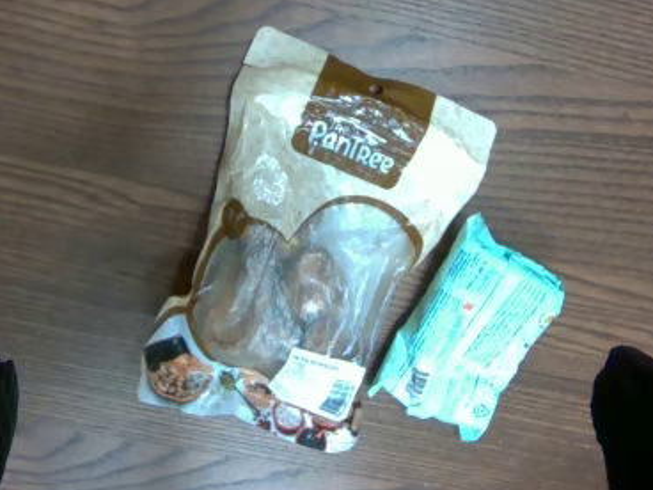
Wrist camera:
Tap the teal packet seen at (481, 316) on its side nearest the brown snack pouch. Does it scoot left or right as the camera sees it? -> right
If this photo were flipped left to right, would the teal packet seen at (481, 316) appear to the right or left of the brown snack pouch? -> left
